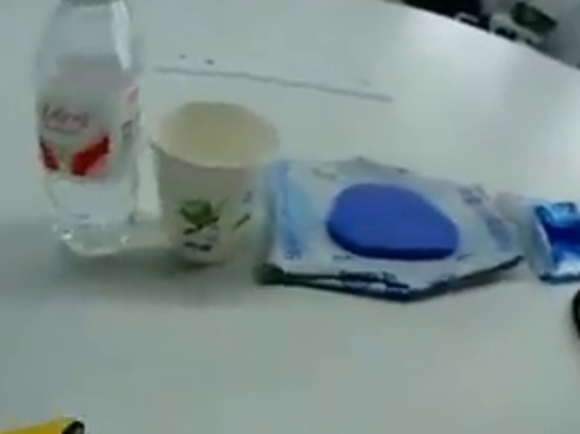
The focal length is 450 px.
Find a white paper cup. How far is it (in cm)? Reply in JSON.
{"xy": [214, 147], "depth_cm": 24.7}
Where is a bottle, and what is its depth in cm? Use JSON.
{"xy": [87, 62], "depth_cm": 17.2}
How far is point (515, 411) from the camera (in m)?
0.254
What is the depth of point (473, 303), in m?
0.315
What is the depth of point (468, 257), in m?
0.338
